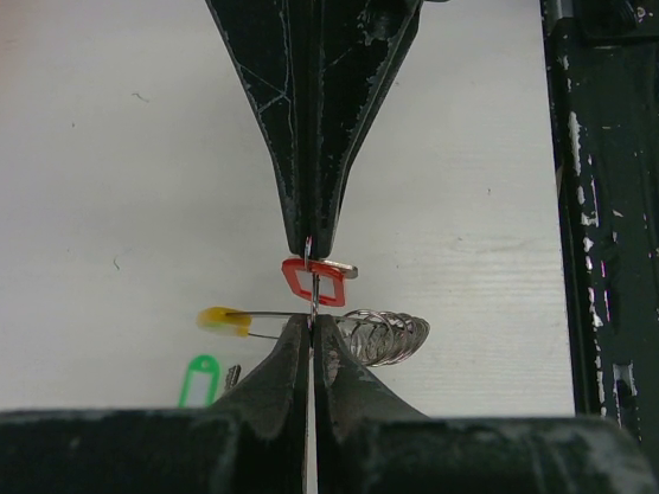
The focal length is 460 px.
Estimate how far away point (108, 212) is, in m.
0.342
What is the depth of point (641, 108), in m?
0.309
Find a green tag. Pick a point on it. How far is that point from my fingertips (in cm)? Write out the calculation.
Where the fingertips would meet: pixel (311, 324), depth ≈ 14.9 cm
Green tag: pixel (202, 374), depth ≈ 30.5 cm
Ahead = object depth - fingertip depth = 30.5 - 14.9 = 15.6 cm
Right of the fingertips ≈ -7.5 cm
Down from the fingertips ≈ 5.4 cm
Distance = √(ahead² + right² + down²) = √(15.6² + (-7.5)² + 5.4²) = 18.1 cm
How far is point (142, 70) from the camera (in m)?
0.369
